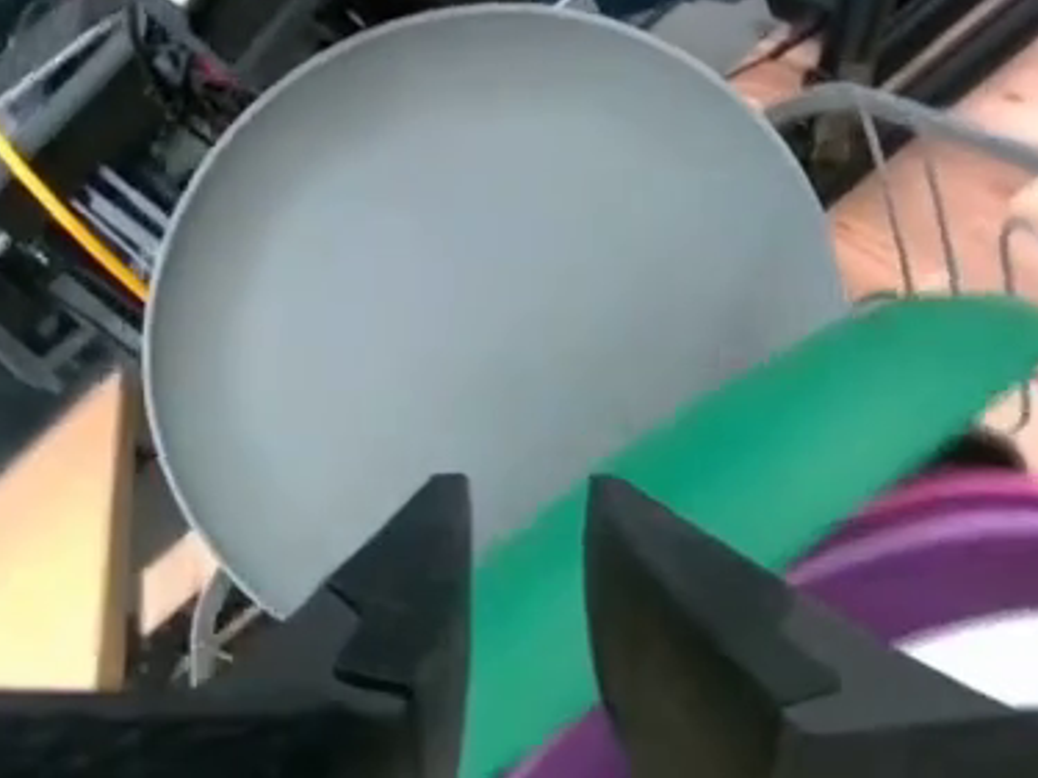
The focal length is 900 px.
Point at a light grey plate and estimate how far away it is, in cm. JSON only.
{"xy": [499, 236], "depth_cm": 33.8}
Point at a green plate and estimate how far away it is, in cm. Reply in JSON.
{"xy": [776, 455], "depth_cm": 15.4}
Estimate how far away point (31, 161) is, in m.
0.707
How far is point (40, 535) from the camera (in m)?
0.919
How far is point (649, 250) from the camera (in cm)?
34.0
